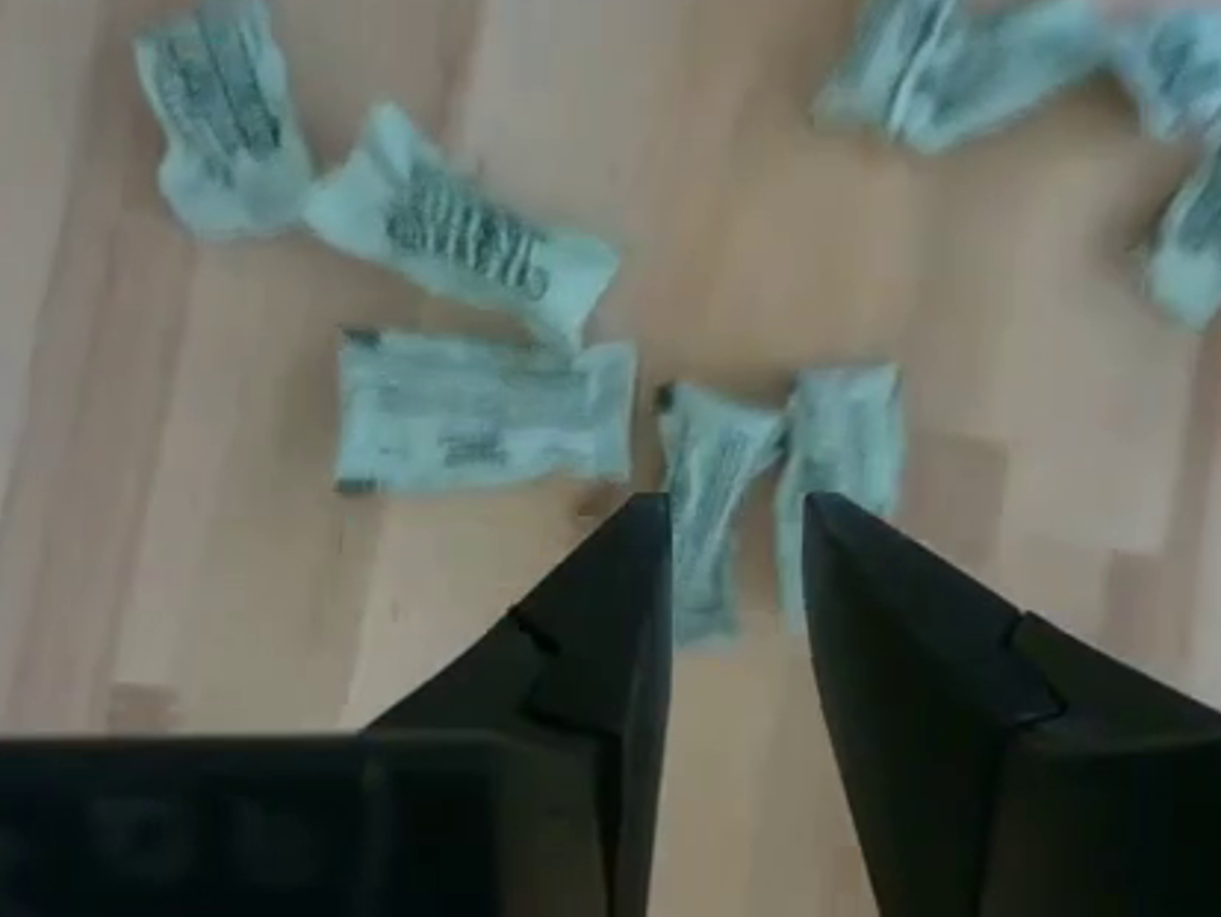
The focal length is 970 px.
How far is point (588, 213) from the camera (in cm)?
20.1
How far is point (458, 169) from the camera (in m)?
0.20
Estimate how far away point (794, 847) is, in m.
0.21
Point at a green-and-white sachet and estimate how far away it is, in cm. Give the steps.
Position in the image: (393, 207)
Endpoints: (345, 164), (585, 320)
Size in the image = sqrt((585 - 345)**2 + (320 - 164)**2) = 286 px
Real size ~ 5.4 cm
Depth = focal length * real size / size in the image = 970 * 5.4 / 286 = 18.3 cm
